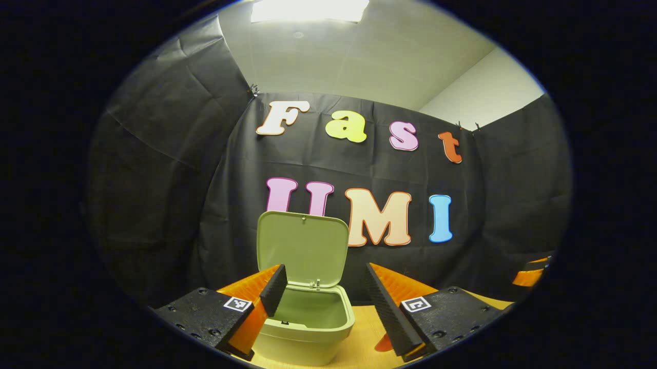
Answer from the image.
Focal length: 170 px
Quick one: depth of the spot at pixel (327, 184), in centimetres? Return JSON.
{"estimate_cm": 72.1}
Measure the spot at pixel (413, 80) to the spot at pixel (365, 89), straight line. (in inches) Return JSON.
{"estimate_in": 29.6}
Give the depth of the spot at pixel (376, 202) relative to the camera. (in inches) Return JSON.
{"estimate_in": 28.5}
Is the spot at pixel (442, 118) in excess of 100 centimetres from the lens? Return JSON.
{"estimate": true}
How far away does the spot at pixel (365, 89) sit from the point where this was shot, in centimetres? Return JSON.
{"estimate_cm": 192.6}
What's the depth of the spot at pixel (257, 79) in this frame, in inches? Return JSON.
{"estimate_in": 66.5}
